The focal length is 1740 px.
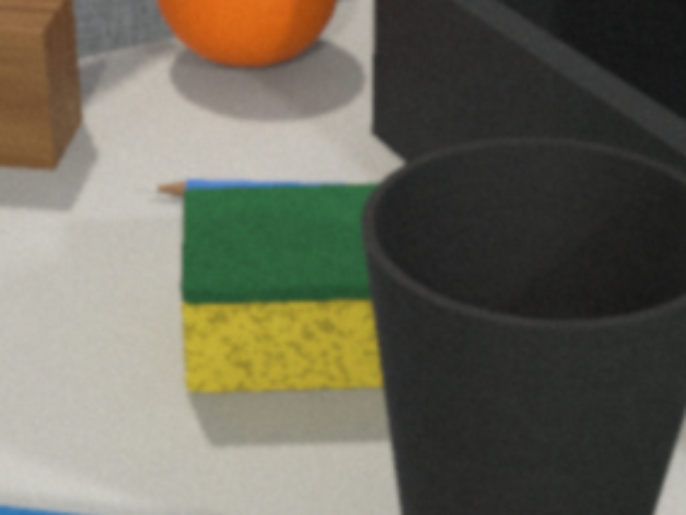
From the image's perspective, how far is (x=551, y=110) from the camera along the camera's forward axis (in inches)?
21.78

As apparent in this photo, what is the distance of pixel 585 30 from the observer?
68.1 cm

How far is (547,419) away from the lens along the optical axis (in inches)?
15.45

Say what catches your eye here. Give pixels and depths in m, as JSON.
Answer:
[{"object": "block", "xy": [1, 73], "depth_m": 0.625}]

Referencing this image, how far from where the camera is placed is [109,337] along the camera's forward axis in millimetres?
551

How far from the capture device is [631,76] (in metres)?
0.70
